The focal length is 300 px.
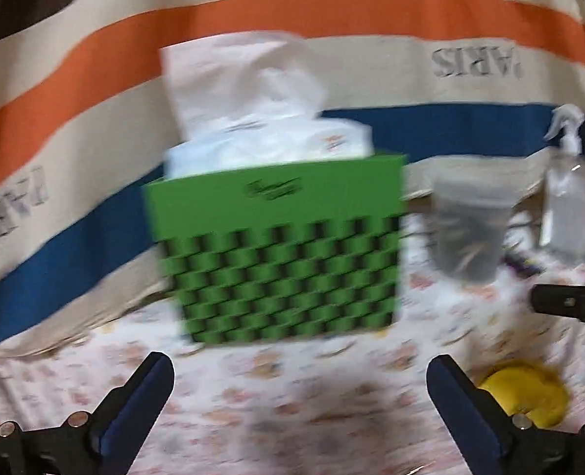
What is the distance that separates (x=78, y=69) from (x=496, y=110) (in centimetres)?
40.2

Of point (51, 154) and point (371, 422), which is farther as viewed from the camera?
point (371, 422)

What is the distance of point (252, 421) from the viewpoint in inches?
11.28

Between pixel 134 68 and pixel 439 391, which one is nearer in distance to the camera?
pixel 439 391

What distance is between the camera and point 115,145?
0.21m

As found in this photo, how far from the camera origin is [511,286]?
0.25 metres

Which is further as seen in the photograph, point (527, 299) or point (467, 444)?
point (527, 299)

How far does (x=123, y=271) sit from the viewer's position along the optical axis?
0.25 meters

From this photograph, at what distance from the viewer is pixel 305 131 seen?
214 mm

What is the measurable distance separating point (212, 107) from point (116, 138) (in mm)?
85

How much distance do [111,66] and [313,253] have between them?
0.22 metres

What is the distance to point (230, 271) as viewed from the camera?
20.3cm

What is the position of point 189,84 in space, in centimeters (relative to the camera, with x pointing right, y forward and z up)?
(-8.4, 21.6, 12.8)

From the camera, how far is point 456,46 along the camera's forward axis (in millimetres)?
250

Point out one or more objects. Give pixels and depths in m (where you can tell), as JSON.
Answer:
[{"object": "green checkered tissue box", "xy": [279, 249], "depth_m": 0.199}, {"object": "striped cloth", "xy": [54, 87]}, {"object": "frosted plastic cup", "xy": [469, 234], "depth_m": 0.254}, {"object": "jewelry box", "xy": [524, 393], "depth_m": 0.235}, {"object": "clear pump bottle", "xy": [566, 205]}]

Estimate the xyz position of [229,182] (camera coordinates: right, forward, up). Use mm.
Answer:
(-39, 182, 35)

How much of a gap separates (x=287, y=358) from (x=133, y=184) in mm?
205

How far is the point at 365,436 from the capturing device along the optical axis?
258mm
